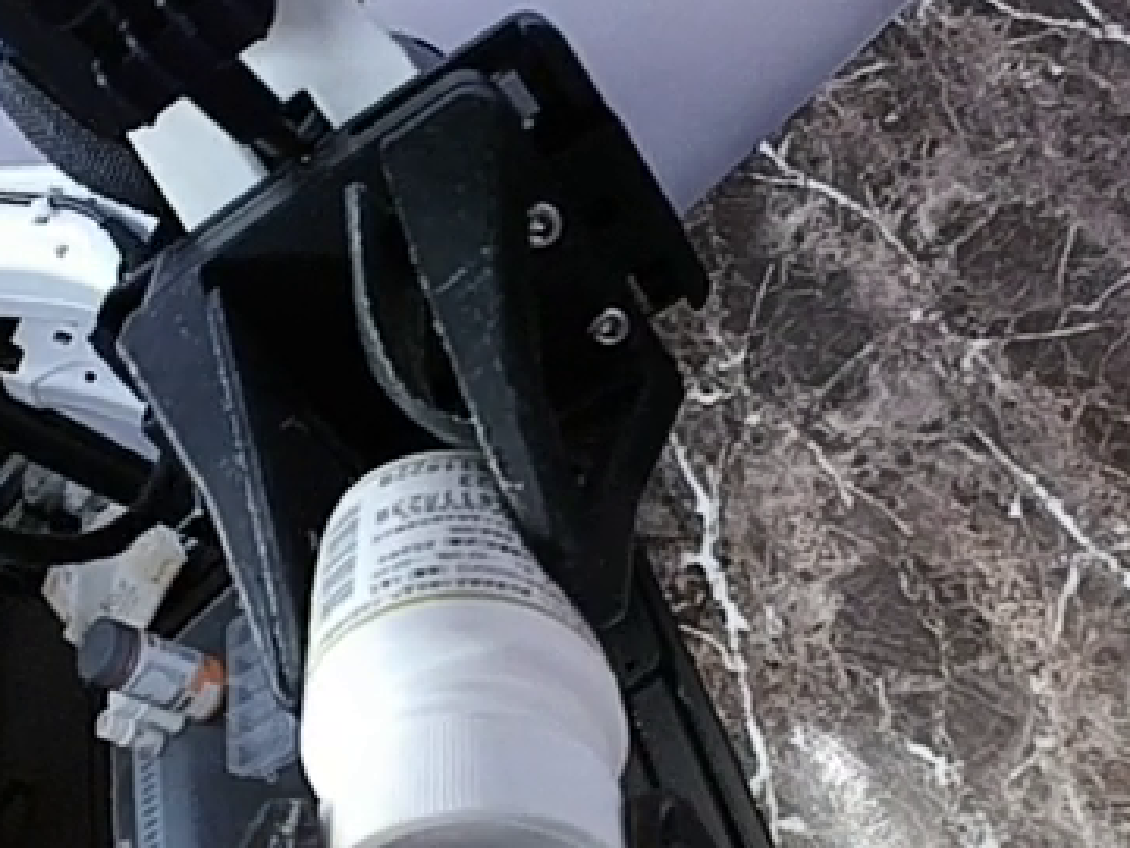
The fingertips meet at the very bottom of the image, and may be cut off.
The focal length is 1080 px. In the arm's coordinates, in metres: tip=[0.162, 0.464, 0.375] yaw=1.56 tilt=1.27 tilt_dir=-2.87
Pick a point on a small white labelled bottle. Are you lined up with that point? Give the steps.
Small white labelled bottle: pixel (469, 736)
Spot straight below the gripper: (473, 843)
Error right in the picture ≈ 0.008 m
Error up in the picture ≈ 0.007 m
Picture right, in the arm's axes = (cos(yaw), sin(yaw)) = (cos(1.56), sin(1.56)) = (0.011, 1.000)
Picture up, in the arm's axes = (-sin(yaw), cos(yaw)) = (-1.000, 0.011)
Move = error right × picture right + error up × picture up = 0.008 × (0.011, 1.000) + 0.007 × (-1.000, 0.011) = (-0.007, 0.008) m
Goal = tip + move = (0.162, 0.464) + (-0.007, 0.008) = (0.155, 0.472) m
Length of the move = √((-0.007)² + 0.008²) = 0.011 m
Lined up (within 0.02 m)? 0.011 < 0.02, so yes
